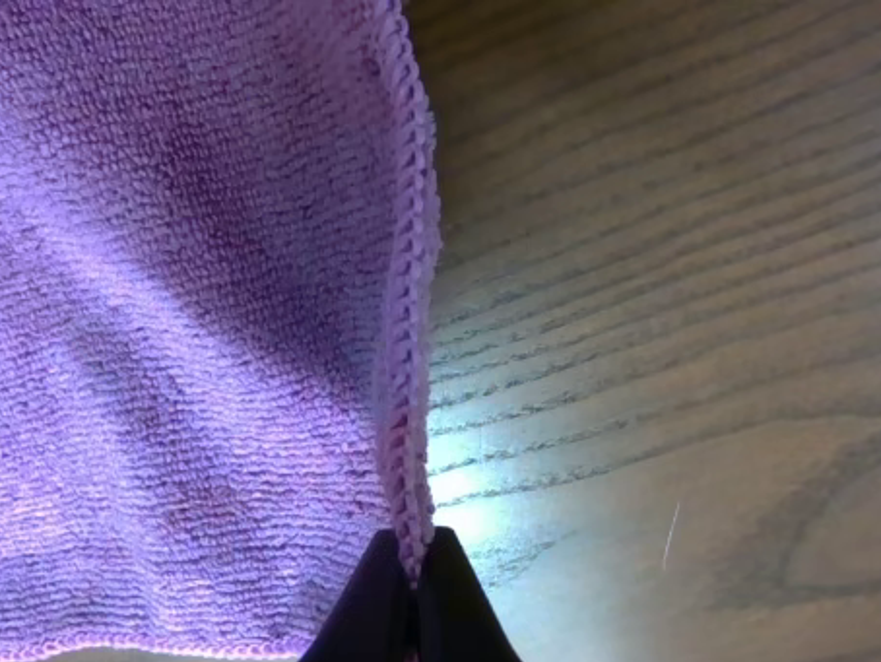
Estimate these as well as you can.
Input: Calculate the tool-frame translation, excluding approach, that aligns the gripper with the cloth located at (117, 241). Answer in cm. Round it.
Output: left 5 cm; up 4 cm
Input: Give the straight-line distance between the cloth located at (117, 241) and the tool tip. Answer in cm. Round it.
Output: 8 cm
